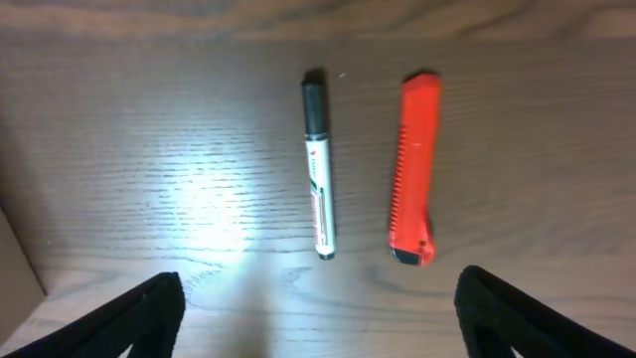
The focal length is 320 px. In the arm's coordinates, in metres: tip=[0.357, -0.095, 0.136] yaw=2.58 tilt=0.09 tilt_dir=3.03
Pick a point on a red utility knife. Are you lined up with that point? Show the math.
Red utility knife: pixel (414, 170)
Going straight down, the gripper lands at: (300, 147)
Gap right in the image ≈ 0.081 m
Gap up in the image ≈ -0.014 m
Image right, in the arm's axes = (cos(yaw), sin(yaw)) = (cos(2.58), sin(2.58)) = (-0.846, 0.533)
Image up, in the arm's axes = (-sin(yaw), cos(yaw)) = (-0.533, -0.846)
Move = gap right × image right + gap up × image up = 0.081 × (-0.846, 0.533) + (-0.014) × (-0.533, -0.846) = (-0.061, 0.055) m
New position = tip + move = (0.357, -0.095) + (-0.061, 0.055) = (0.296, -0.040) m
Length of the move = √((-0.061)² + 0.055²) = 0.082 m
Lined up (within 0.02 m)? 0.082 ≥ 0.02, so no
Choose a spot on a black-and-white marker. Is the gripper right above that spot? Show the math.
Black-and-white marker: pixel (317, 170)
Going straight down, the gripper lands at: (300, 147)
Gap right in the image ≈ 0.011 m
Gap up in the image ≈ -0.012 m
Image right, in the arm's axes = (cos(yaw), sin(yaw)) = (cos(2.58), sin(2.58)) = (-0.846, 0.533)
Image up, in the arm's axes = (-sin(yaw), cos(yaw)) = (-0.533, -0.846)
Move = gap right × image right + gap up × image up = 0.011 × (-0.846, 0.533) + (-0.012) × (-0.533, -0.846) = (-0.003, 0.016) m
New position = tip + move = (0.357, -0.095) + (-0.003, 0.016) = (0.354, -0.079) m
Length of the move = √((-0.003)² + 0.016²) = 0.016 m
Lined up (within 0.02 m)? 0.016 < 0.02, so yes
